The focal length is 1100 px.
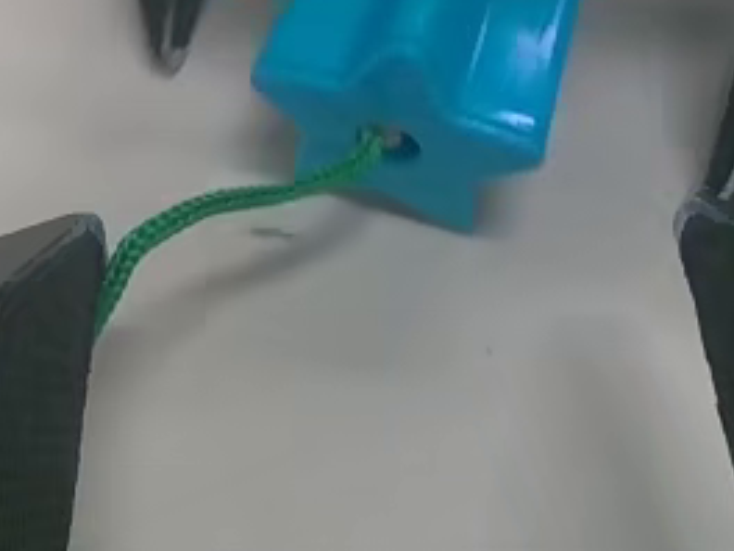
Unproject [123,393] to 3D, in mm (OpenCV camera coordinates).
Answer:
(-27, 13, 122)

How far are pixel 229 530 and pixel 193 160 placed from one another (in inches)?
1.78

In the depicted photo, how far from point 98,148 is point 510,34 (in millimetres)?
53

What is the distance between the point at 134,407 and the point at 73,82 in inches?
1.77

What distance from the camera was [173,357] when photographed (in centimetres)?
12.4

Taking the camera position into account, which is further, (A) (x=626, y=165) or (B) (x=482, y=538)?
(A) (x=626, y=165)

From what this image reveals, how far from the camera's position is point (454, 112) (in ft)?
0.376

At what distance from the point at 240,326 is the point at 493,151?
0.115 feet

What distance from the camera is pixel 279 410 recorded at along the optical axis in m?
0.123

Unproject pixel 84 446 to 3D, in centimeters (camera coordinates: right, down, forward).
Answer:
(-3.0, 1.8, 11.9)

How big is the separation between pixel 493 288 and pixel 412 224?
12mm

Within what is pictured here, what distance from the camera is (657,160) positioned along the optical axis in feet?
0.463

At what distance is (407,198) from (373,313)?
0.014 metres

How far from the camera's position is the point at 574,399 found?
12.6 cm

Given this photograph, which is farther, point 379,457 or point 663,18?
point 663,18

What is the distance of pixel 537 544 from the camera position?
0.391 feet

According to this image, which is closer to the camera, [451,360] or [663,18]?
[451,360]

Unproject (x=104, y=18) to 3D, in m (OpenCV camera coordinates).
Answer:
(-0.036, -0.035, 0.144)

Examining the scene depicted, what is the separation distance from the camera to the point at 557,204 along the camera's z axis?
0.450 feet

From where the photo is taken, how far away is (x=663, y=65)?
0.148 m

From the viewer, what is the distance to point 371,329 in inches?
5.04
